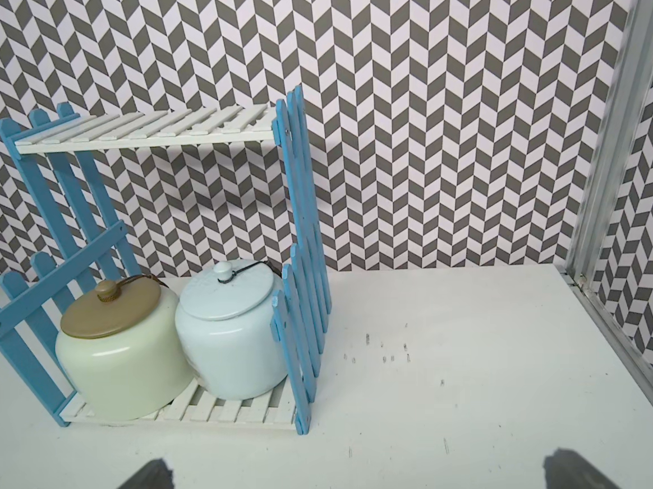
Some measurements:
Prompt: I'm wondering how far the cream tea canister located at 119,357 is from the shelf located at 150,133. (Unit: cm) Tell me briefly.
Response: Straight line: 21.1 centimeters.

Prompt: Give me the range from the camera to the cream tea canister located at 119,357. (Unit: cm) Answer in a sentence.
Response: I'd estimate 38.3 centimeters.

Prompt: What depth does the camera see pixel 428,464 at? (Unit: cm) Answer in a sentence.
Response: I'd estimate 36.3 centimeters.

Prompt: Which is farther from the spot the photo was taken from, pixel 466,194 or the shelf located at 150,133? Tell me briefly.
Response: Probably pixel 466,194.

Prompt: What's the 3D distance pixel 587,368 to pixel 428,264? (Unit: cm) Tell me briefly.
Response: About 26.4 centimeters, straight-line.

Prompt: Which lies at a shorter distance from the camera: pixel 22,312 or pixel 428,264? Tell me briefly.
Response: Looks like pixel 22,312.

Prompt: Pixel 587,368 is how far from the camera? (Unit: cm) Tell me briefly.
Response: Roughly 44.9 centimeters from the viewpoint.

